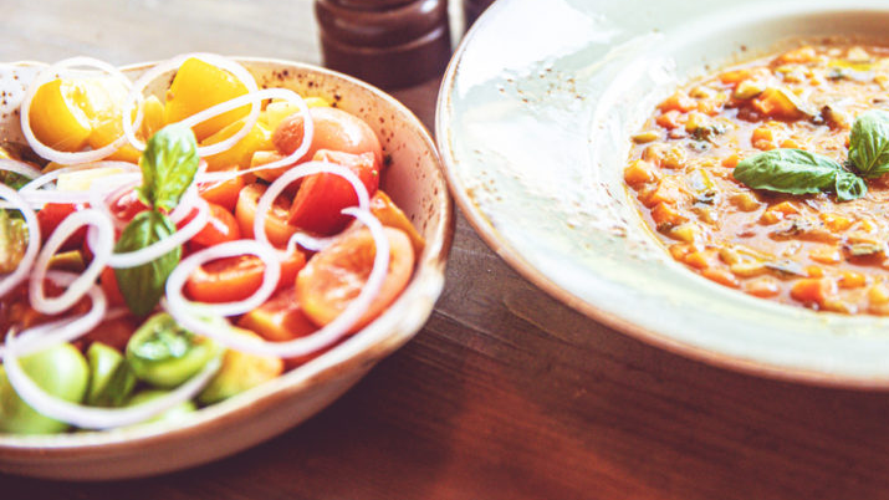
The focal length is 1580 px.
The estimated length of the red cherry tomato at 238,277 is 1.4 inches.
To fit around the sliced red onion ring at 300,342, the fingers should spread 2.2 inches.
The red cherry tomato at 238,277 lies at roughly 17.7 inches from the camera.
